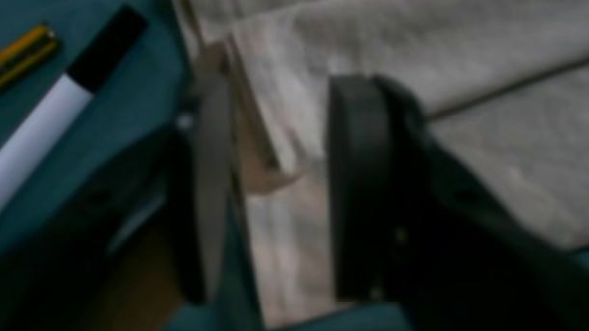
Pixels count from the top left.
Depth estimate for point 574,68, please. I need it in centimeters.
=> ~21.4 centimeters.
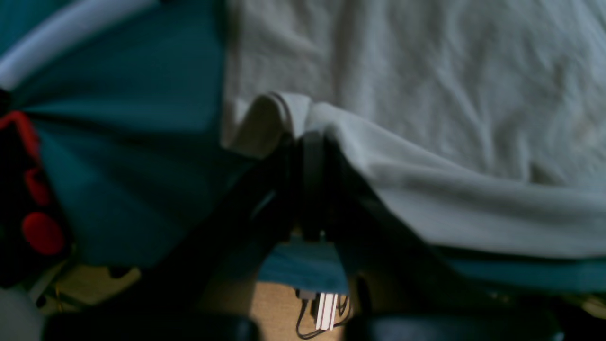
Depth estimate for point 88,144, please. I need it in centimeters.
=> ~14.3 centimeters.
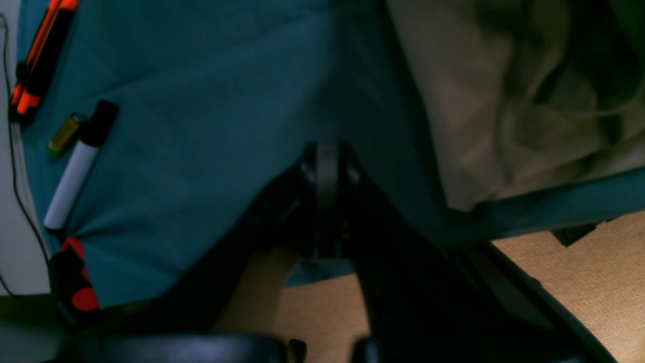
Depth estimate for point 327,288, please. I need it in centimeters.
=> ~102.2 centimeters.
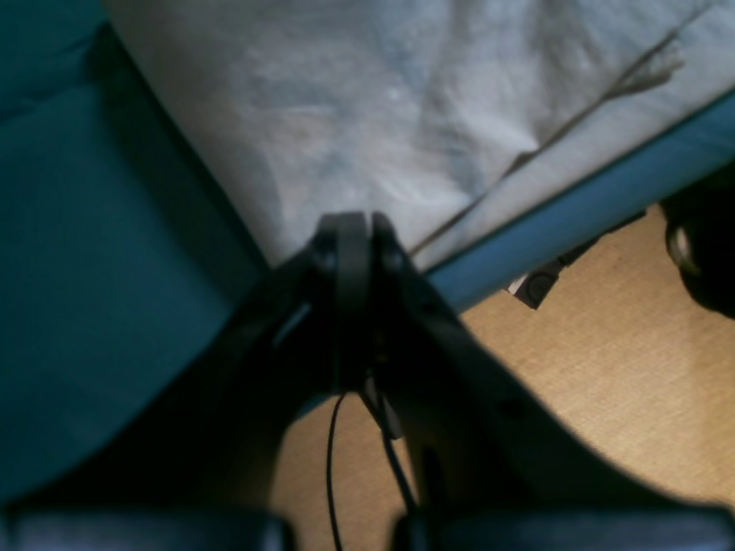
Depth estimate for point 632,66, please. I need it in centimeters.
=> ~18.0 centimeters.
